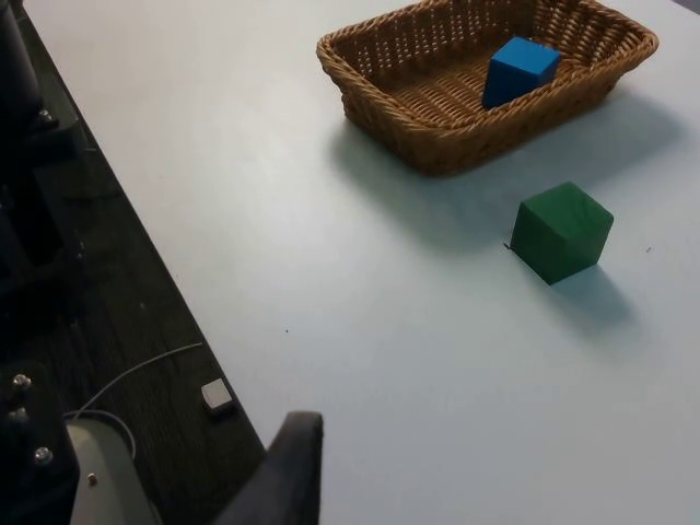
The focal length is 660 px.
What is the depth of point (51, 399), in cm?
37.0
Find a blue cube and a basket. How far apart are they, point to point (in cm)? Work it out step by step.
Blue cube: pixel (521, 72), depth ~ 61.1 cm
Basket: pixel (378, 109), depth ~ 57.2 cm
Offset in the image plane ~ 13.8 cm
Depth offset = 61.1 - 57.2 = 3.9 cm
Total distance = sqrt(offset in the image plane**2 + depth offset**2) = sqrt(13.8**2 + 3.9**2) = 14.3 cm
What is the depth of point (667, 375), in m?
0.47
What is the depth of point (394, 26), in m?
0.67
